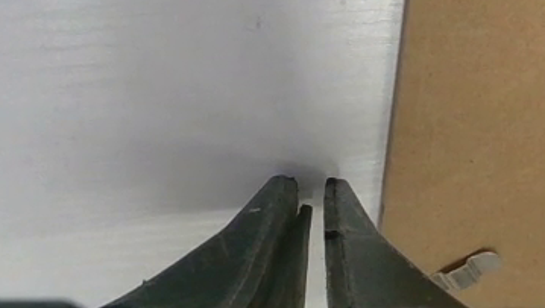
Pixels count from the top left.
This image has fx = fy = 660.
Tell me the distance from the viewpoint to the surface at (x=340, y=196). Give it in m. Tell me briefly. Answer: The distance from the camera to the surface at (x=340, y=196) is 0.127m.
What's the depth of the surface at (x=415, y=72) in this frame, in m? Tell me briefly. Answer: The surface at (x=415, y=72) lies at roughly 0.135m from the camera.
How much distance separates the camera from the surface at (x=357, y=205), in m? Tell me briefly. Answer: From the viewpoint of this photo, the surface at (x=357, y=205) is 0.122m away.
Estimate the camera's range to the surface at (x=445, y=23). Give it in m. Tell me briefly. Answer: The z-distance from the camera to the surface at (x=445, y=23) is 0.129m.
